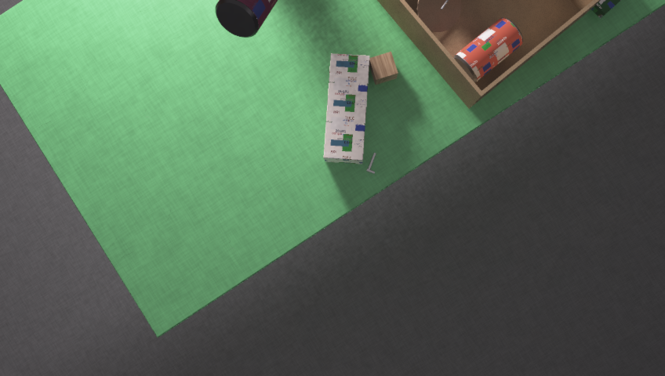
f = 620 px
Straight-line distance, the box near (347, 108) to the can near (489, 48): 291 mm.
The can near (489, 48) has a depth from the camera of 1169 mm.
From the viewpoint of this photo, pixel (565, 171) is 2028 mm away.
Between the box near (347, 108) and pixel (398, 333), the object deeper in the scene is pixel (398, 333).
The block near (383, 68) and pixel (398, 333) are 1085 mm apart.
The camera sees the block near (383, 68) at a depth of 1199 mm.
